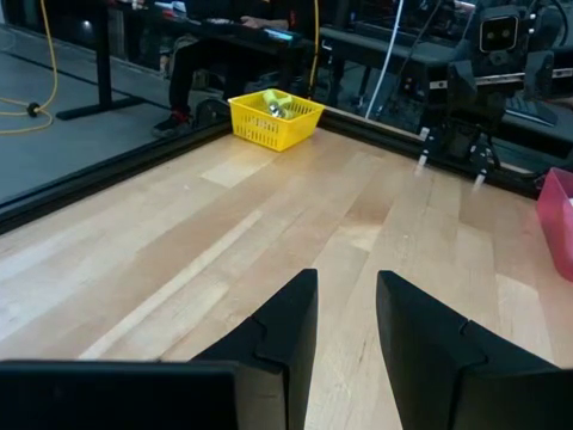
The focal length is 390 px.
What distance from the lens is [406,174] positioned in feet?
2.113

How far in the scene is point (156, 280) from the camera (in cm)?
32.8

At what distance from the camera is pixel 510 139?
971 millimetres

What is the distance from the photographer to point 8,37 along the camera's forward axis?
360.8cm

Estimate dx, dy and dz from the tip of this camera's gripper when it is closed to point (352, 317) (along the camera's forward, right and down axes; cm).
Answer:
(22.2, 4.1, 6.8)

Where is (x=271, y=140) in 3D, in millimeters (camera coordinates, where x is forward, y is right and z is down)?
(610, -22, -117)

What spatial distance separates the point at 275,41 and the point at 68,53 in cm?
239.7

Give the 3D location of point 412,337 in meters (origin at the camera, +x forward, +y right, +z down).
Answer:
(0.075, 0.025, 0.024)

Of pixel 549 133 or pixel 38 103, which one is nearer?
pixel 549 133

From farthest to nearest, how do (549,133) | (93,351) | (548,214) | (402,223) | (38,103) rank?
(38,103), (549,133), (548,214), (402,223), (93,351)

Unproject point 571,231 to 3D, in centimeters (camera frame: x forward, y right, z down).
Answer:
(45.8, 35.6, 2.0)

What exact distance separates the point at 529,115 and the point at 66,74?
328.0 cm

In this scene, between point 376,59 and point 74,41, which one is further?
point 74,41

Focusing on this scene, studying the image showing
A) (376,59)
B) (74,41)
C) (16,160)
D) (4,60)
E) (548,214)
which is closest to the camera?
(548,214)

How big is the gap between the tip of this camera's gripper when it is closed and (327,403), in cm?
18.1

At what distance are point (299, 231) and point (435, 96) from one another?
0.282 metres

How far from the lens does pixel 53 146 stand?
83.33 inches

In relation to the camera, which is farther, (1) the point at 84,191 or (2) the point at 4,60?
(2) the point at 4,60

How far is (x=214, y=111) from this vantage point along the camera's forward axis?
66.0 centimetres

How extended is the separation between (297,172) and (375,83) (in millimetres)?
680

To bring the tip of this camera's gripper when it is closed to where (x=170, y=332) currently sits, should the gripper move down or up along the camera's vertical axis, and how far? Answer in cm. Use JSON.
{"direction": "down", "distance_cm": 6.5}

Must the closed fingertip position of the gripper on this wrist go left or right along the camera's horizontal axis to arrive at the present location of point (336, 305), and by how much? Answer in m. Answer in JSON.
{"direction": "right", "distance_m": 0.028}

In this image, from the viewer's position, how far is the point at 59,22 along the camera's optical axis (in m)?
3.483

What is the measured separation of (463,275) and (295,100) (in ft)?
1.416

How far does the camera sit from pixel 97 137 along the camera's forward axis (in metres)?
2.297

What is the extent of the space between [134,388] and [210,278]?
0.310 m

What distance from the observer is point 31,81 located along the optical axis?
2863 millimetres
